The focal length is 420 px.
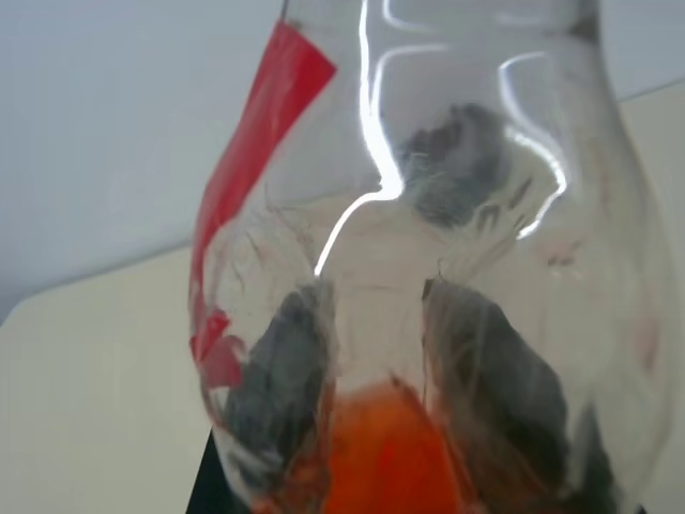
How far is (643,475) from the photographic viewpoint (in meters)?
0.198
